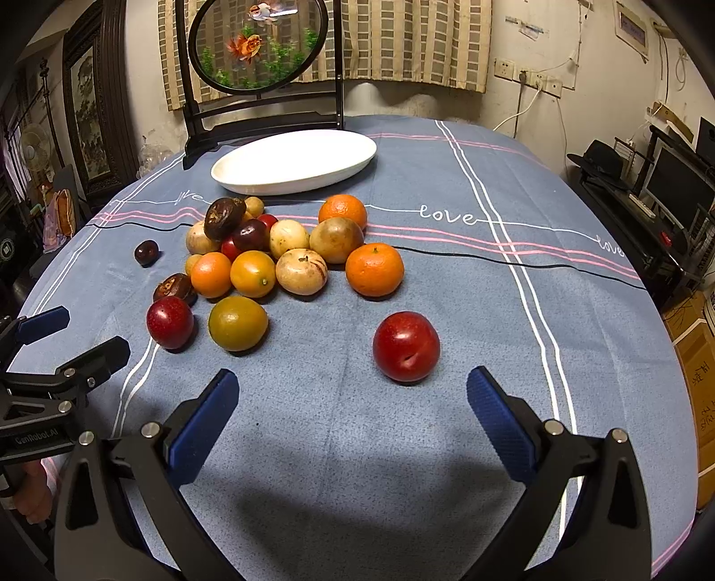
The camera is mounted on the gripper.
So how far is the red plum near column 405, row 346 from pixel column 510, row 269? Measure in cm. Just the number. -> 15.0
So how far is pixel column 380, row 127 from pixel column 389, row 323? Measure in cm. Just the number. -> 53.3
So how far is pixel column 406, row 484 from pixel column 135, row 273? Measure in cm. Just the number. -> 32.8
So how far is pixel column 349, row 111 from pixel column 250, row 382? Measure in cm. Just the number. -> 118.6
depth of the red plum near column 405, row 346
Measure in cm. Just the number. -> 14.6
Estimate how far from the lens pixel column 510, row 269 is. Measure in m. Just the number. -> 0.226
